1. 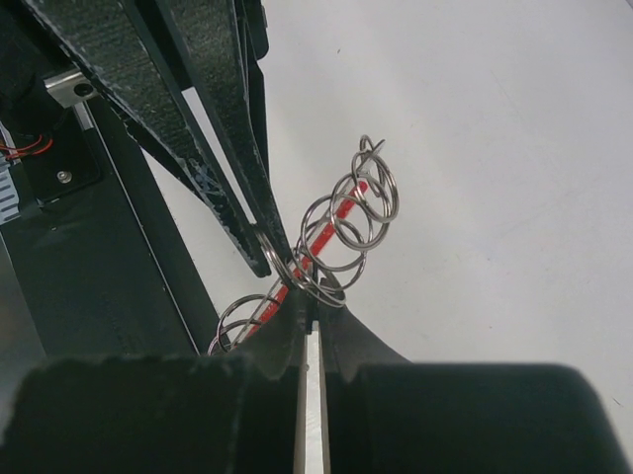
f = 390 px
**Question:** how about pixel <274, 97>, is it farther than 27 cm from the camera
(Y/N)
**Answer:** Y

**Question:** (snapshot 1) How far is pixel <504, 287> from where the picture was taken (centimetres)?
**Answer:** ~44.4 cm

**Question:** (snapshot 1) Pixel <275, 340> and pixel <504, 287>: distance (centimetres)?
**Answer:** ~42.3 cm

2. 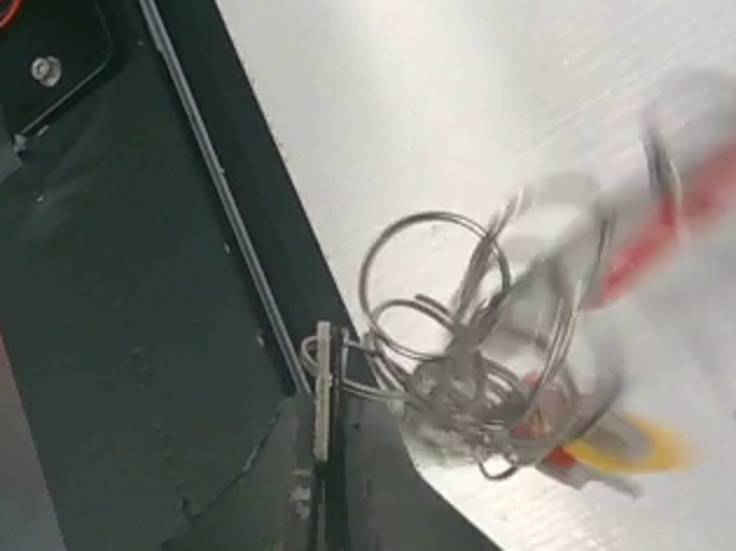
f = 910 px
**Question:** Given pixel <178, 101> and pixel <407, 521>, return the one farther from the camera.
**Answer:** pixel <178, 101>

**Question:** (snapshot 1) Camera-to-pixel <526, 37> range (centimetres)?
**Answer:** ~52.6 cm

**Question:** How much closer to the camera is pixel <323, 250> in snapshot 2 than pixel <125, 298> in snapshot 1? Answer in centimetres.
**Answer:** 5.3 cm

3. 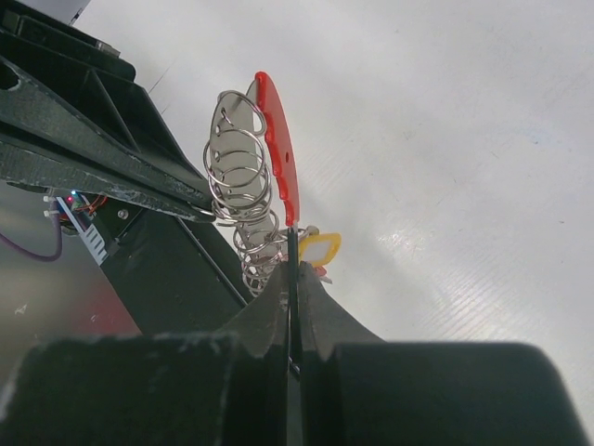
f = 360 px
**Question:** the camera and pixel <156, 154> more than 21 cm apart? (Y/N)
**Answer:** N

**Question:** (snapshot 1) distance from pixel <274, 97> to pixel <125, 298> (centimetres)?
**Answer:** ~28.7 cm

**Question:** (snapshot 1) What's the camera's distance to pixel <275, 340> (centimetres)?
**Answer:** ~8.7 cm

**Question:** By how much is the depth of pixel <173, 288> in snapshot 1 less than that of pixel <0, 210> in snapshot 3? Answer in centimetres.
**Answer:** 16.1 cm

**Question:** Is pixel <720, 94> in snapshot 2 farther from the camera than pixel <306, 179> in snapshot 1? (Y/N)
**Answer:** N

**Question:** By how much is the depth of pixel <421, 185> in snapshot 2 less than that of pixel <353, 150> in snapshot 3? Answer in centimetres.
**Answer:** 6.7 cm

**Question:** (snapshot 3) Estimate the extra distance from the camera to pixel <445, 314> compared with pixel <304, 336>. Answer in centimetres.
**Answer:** ~27.4 cm

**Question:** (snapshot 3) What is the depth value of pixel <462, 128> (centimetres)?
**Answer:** ~36.2 cm

